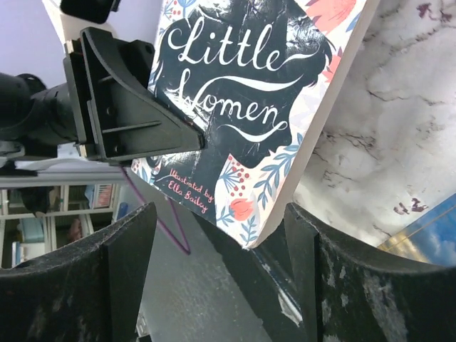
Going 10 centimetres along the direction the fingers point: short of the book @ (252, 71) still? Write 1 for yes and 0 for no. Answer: 0
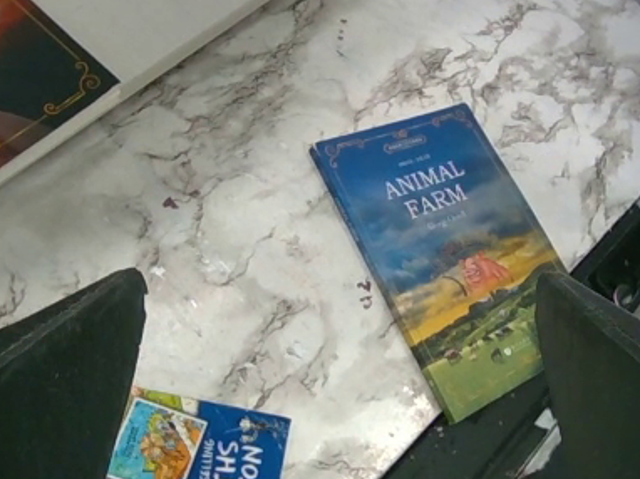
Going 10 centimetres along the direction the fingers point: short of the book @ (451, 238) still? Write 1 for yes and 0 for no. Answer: 1
